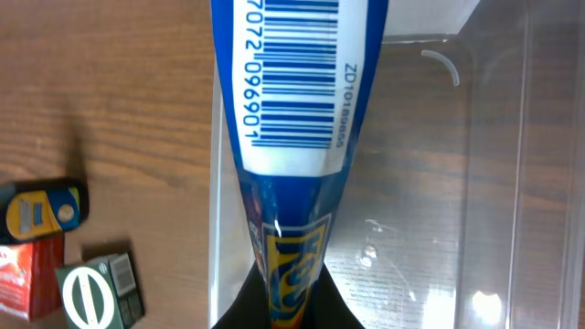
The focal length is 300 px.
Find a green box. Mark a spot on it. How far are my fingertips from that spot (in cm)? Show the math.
Where the fingertips would meet: pixel (289, 272), depth ≈ 9.5 cm
Green box: pixel (101, 296), depth ≈ 24.7 cm
Forward = object depth - fingertip depth = 24.7 - 9.5 = 15.2 cm
Right of the fingertips ≈ -15.9 cm
Down from the fingertips ≈ 7.7 cm
Distance = √(forward² + right² + down²) = √(15.2² + (-15.9)² + 7.7²) = 23.3 cm
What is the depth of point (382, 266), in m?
0.206
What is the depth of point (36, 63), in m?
0.291
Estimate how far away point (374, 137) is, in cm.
20.3
